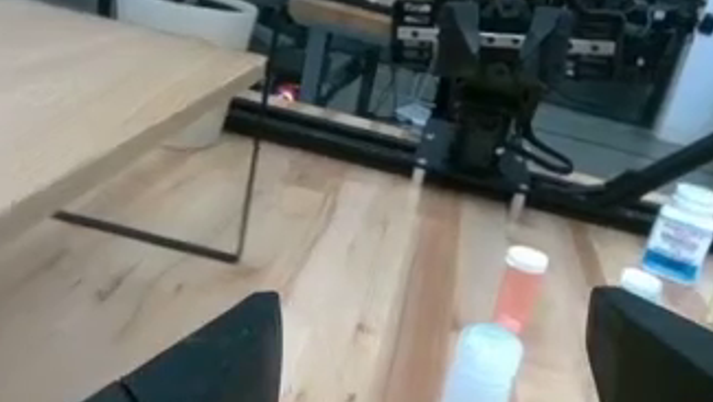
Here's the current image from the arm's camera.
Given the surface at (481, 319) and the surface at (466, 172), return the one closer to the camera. The surface at (481, 319)
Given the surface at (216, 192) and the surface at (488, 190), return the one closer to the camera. The surface at (216, 192)
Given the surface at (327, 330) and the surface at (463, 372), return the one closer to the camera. The surface at (463, 372)
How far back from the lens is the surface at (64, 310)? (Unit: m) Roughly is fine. 0.41 meters
